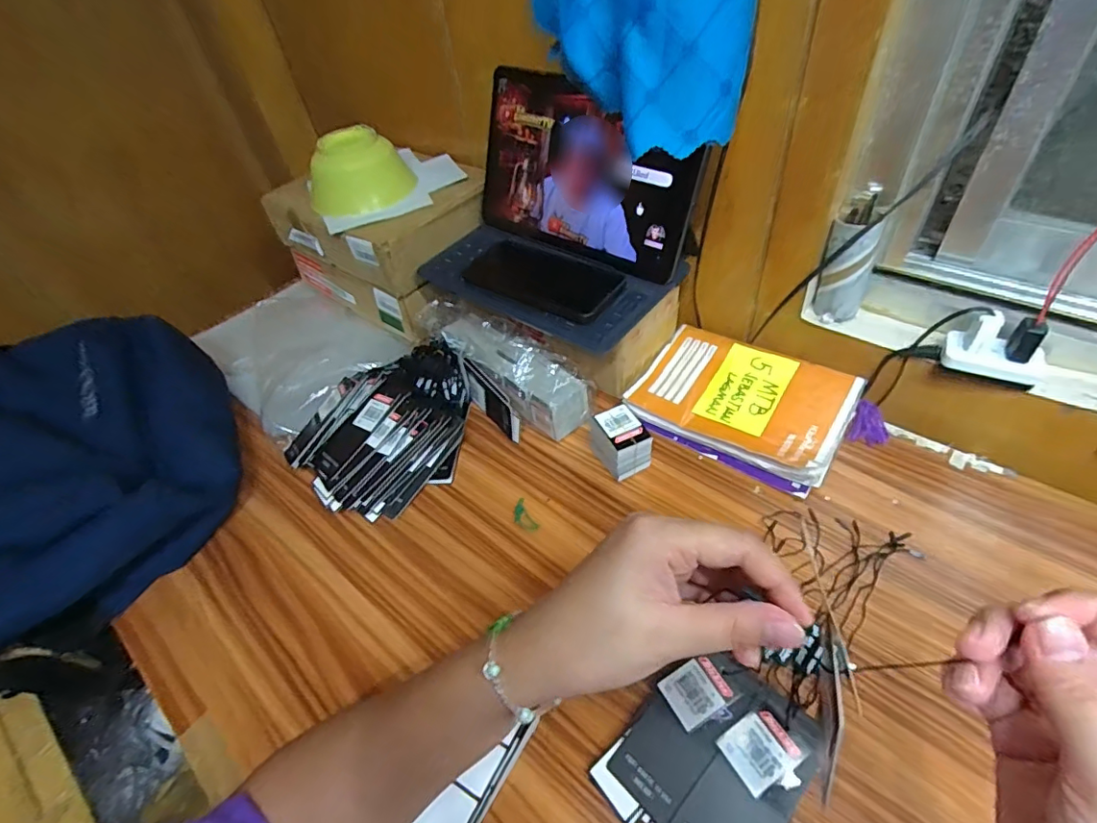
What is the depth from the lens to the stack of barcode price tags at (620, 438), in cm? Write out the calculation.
Edges: (602, 411), (638, 472)
Actual size parallel to the image plane ≈ 7.0 cm
Size in pixels = √((638 - 602)² + (472 - 411)²) = 71 px
Focal length ≈ 530 px
Distance from the camera = focal length · actual size / size in pixels = 530 · 7.0 / 71 = 52.3 cm
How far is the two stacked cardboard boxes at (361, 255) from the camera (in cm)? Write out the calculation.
Edges: (261, 202), (482, 202)
Actual size parallel to the image plane ≈ 30.6 cm
Size in pixels = 482 - 261 = 221 px
Distance from the camera = focal length · actual size / size in pixels = 530 · 30.6 / 221 = 73.4 cm
